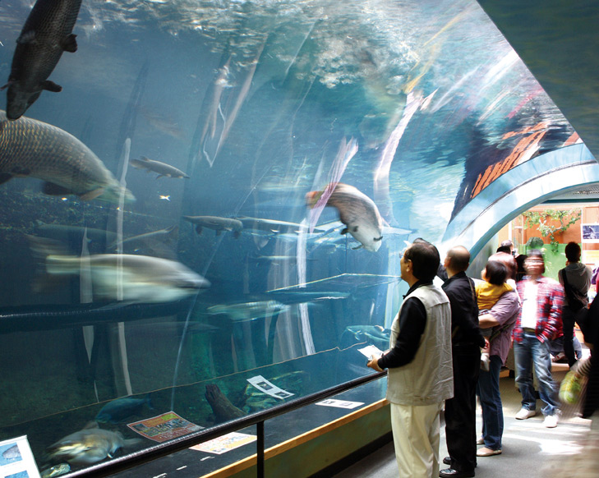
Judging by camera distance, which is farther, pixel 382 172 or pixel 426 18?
pixel 382 172

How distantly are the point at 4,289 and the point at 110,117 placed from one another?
5.69ft

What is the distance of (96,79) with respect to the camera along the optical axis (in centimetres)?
419

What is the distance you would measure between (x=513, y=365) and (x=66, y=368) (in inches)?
239

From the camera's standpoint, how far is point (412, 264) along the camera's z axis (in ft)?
9.43

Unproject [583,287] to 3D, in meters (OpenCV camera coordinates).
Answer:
(3.70, 0.64, 6.30)

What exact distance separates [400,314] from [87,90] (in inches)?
129

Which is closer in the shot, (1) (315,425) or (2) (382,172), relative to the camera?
(1) (315,425)

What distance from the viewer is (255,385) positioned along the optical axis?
6.68m

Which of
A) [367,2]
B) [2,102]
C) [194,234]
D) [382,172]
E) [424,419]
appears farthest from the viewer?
[382,172]

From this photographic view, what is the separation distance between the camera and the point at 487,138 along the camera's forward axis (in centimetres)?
771

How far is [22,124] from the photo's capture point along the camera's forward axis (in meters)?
3.72

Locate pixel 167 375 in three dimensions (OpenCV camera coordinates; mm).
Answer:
(-1478, 1529, 5402)

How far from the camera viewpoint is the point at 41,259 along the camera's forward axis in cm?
409

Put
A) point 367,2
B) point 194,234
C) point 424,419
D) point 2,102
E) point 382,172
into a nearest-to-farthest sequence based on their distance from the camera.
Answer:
1. point 424,419
2. point 2,102
3. point 367,2
4. point 194,234
5. point 382,172

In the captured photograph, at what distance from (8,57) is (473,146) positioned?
658 centimetres

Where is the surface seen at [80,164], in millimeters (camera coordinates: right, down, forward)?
(-1916, -652, 4238)

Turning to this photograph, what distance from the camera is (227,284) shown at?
5.94 m

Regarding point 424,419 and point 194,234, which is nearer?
point 424,419

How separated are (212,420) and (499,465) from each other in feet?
11.5

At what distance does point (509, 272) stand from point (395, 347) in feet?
8.64

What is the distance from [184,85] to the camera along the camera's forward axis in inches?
188

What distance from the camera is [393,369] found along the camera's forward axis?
9.30ft
